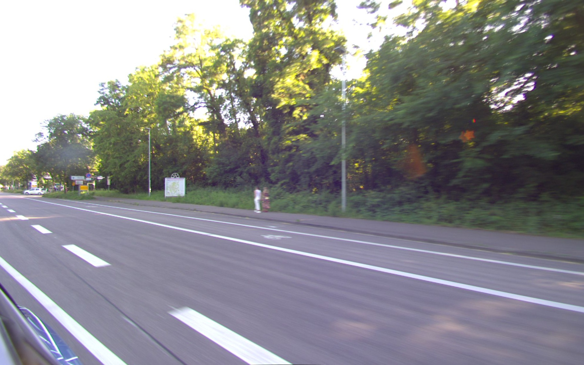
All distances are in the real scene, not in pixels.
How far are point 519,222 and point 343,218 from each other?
23.4ft

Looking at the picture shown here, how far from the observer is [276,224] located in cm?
1415

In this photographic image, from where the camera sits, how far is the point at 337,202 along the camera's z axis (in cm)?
1724

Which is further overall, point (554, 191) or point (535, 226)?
point (554, 191)

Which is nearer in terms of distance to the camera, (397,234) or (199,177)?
(397,234)

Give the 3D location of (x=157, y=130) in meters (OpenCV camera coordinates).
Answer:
(-17.04, -6.51, 39.62)

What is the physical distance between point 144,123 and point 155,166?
5693 mm

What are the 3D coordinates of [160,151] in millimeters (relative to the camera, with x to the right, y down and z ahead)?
(-18501, -4268, 44107)

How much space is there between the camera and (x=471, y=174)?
12.2 meters

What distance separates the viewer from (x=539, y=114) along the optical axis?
16.5 meters

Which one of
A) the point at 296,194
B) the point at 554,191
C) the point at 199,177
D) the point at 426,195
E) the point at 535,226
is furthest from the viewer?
the point at 199,177

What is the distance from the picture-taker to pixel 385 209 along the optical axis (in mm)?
14483

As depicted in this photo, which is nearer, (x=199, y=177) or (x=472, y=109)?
(x=472, y=109)

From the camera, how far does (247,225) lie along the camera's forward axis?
13.5 m

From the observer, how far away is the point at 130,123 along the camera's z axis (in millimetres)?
40513

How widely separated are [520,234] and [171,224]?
13036 mm

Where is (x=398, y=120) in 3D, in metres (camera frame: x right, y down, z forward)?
(4.76, -2.55, 13.07)

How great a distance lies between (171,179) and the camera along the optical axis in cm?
3950

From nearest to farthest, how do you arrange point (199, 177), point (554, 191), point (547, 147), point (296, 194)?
point (547, 147)
point (554, 191)
point (296, 194)
point (199, 177)

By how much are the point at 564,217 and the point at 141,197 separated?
130 feet

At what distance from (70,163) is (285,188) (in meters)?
35.0

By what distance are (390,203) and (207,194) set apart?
19485 millimetres

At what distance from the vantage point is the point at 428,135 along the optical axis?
1396cm
